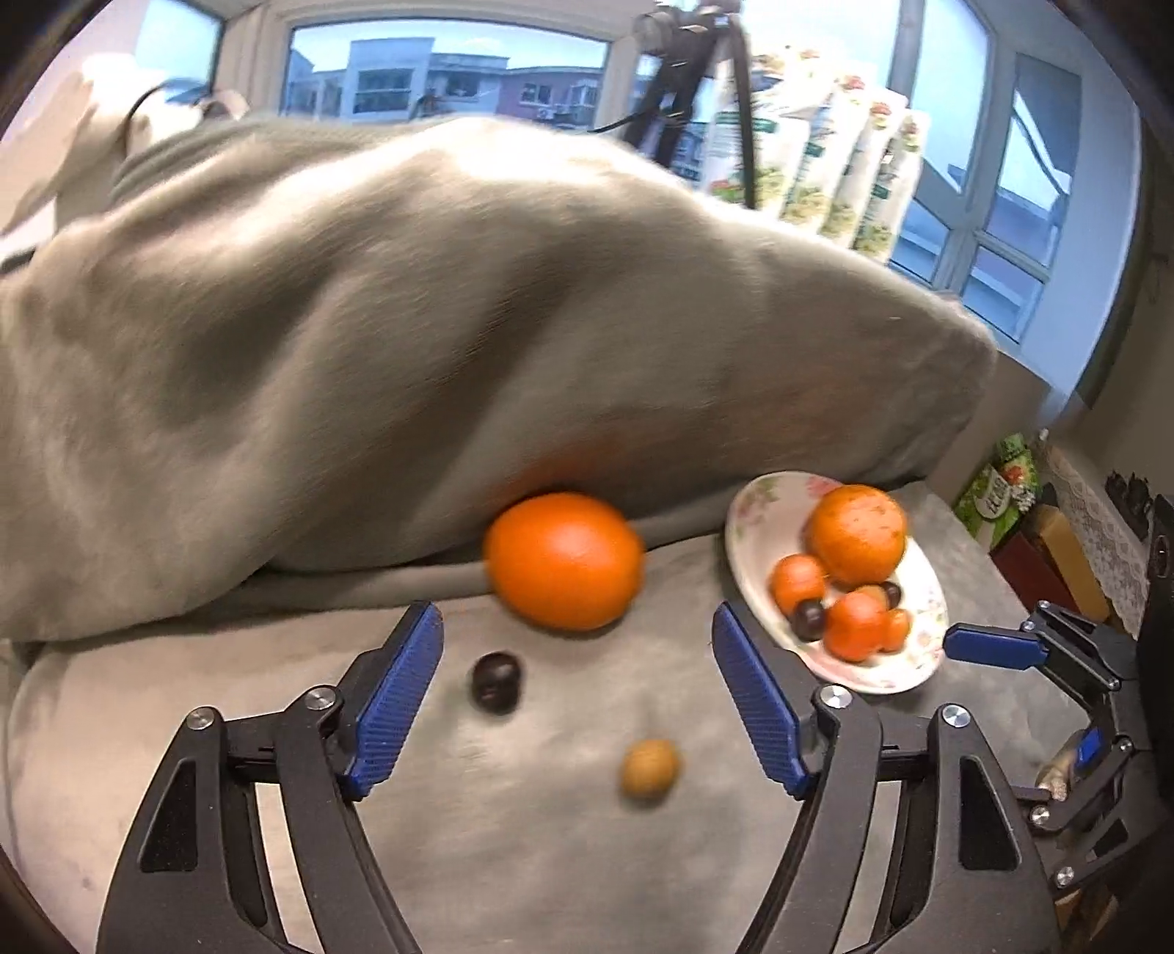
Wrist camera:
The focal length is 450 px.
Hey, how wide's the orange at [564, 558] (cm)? About 7.3cm across.
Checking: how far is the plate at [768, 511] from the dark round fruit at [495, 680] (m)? ~0.209m
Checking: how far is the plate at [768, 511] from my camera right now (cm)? The depth is 28.7cm.
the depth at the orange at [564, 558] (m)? 0.193m from the camera.
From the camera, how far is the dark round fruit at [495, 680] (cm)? Its depth is about 17.5cm.
